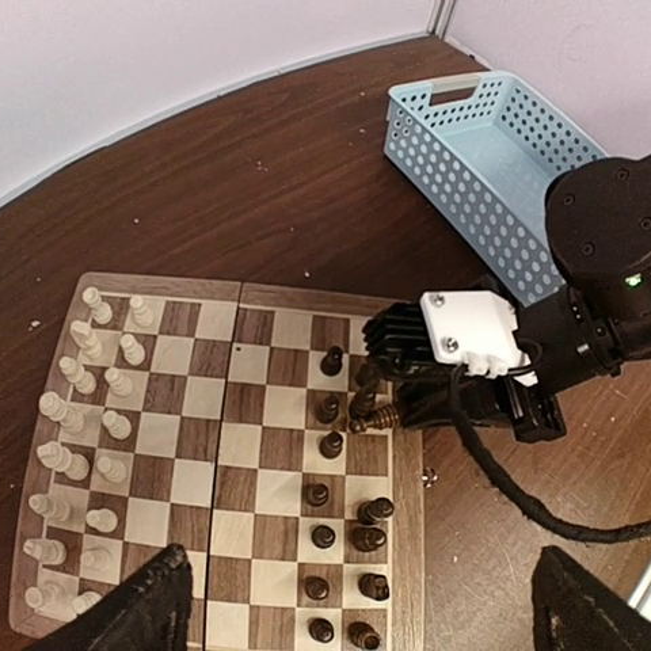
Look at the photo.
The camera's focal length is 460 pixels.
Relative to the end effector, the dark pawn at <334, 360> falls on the left.
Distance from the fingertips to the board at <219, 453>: 8.8 inches.
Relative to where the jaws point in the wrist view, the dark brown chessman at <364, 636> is 7.2 inches down.
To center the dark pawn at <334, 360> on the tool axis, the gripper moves 0.8 inches left and 2.3 inches down.
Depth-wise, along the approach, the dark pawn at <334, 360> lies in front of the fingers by 8.7 inches.
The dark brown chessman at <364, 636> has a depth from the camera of 9.6 inches.
